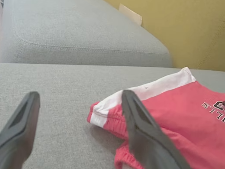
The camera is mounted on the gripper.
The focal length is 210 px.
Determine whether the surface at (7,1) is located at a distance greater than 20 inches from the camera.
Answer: yes
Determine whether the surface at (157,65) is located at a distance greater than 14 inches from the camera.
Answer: yes
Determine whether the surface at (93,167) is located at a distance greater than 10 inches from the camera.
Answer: no
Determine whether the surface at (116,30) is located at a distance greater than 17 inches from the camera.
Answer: yes
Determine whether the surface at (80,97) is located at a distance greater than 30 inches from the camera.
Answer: no
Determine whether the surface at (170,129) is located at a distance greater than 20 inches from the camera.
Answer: no
